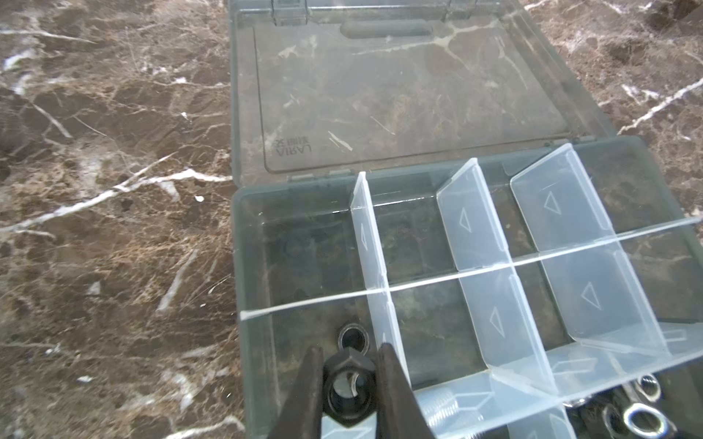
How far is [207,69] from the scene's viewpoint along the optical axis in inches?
8.66

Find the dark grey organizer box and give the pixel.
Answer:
(238, 266)

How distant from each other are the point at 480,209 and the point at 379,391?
12.0cm

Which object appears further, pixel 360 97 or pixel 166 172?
pixel 360 97

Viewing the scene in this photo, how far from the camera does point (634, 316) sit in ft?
0.47

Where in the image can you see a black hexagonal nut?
[348,388]

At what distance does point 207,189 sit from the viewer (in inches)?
7.48

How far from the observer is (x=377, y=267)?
0.14m

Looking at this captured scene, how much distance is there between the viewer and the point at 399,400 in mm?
67

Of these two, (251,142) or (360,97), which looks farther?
(360,97)

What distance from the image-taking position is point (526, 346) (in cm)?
13.3

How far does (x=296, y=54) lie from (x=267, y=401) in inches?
10.25

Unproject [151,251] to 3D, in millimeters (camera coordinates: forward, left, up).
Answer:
(173, 139, -22)

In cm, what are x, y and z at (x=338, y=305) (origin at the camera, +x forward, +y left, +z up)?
(17.3, 0.8, -5.7)

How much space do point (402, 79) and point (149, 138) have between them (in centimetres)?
22.6

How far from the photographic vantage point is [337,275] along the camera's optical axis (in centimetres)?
17.9

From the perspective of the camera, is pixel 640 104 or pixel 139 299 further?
pixel 640 104

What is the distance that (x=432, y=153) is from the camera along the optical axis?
0.724 feet

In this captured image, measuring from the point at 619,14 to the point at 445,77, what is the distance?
0.897 feet
